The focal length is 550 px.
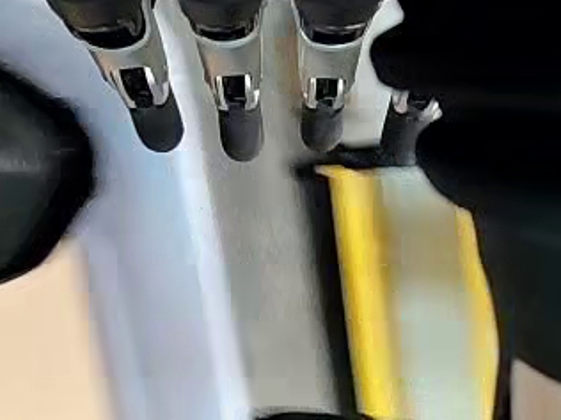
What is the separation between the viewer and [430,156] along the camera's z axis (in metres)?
0.07

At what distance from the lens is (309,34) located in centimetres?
14.8

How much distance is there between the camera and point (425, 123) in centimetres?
14.4

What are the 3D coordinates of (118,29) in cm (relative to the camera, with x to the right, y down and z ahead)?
(-3.6, -3.9, 12.6)

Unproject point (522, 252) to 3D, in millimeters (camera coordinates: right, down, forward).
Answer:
(26, 5, 60)

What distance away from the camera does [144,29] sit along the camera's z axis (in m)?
0.13

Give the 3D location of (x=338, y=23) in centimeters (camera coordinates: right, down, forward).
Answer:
(1.4, -4.4, 13.8)

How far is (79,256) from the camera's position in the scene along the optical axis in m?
0.34

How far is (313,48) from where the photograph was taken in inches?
6.00

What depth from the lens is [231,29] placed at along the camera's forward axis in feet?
0.48

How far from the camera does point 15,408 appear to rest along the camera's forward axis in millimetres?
288

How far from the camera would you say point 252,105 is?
172 mm
